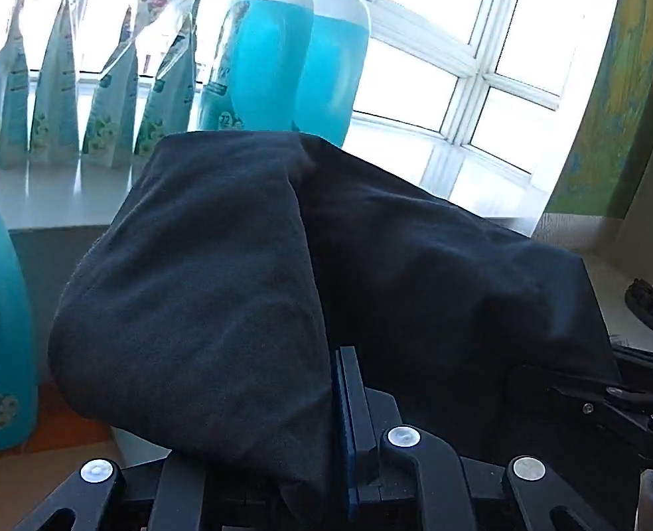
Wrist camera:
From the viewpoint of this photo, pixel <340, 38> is 411 millimetres away.
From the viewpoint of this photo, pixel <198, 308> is 88 millimetres away.
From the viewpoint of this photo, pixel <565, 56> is 1362 millimetres away.
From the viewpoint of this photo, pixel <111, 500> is 57 millimetres away.
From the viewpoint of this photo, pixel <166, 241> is 100 millimetres away.
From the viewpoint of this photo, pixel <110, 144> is 377 millimetres away.
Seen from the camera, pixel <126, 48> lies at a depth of 335 millimetres.
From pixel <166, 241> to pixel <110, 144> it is 356 millimetres.
